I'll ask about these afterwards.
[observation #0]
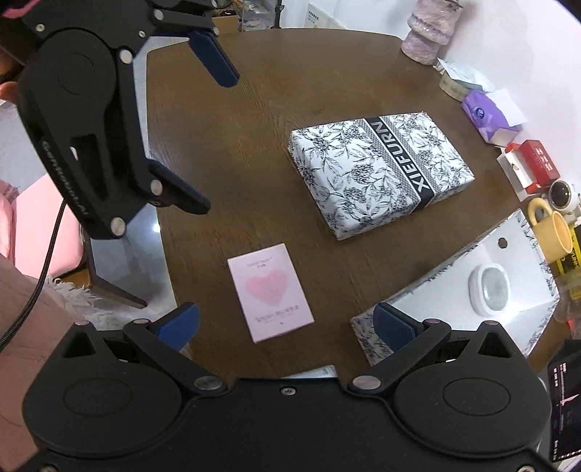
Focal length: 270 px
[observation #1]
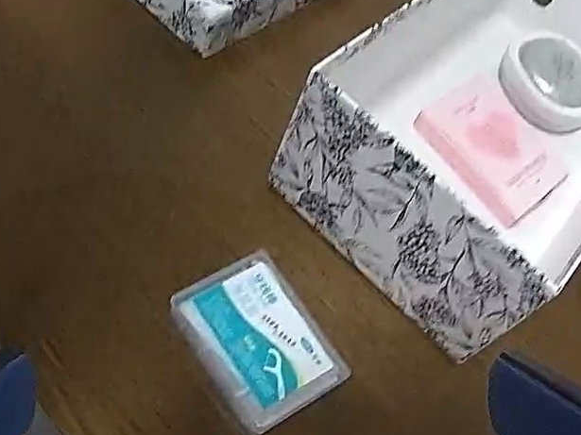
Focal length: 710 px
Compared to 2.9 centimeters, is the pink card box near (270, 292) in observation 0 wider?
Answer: yes
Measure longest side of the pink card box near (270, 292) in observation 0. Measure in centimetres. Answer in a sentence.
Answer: I'd put the pink card box near (270, 292) in observation 0 at 9.5 centimeters.
